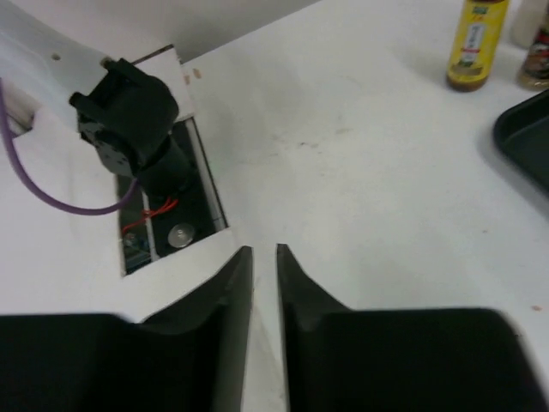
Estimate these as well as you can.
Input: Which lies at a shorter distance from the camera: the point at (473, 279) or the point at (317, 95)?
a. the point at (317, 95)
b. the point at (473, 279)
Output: b. the point at (473, 279)
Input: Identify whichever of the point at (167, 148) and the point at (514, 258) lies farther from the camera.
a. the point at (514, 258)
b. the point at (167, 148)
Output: b. the point at (167, 148)
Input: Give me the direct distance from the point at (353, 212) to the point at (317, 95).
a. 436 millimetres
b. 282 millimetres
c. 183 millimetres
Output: c. 183 millimetres
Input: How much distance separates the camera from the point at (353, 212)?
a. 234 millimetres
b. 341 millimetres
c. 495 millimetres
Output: b. 341 millimetres
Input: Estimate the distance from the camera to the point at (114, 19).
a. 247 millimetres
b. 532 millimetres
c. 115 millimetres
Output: b. 532 millimetres
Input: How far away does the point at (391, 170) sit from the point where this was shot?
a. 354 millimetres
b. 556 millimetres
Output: a. 354 millimetres
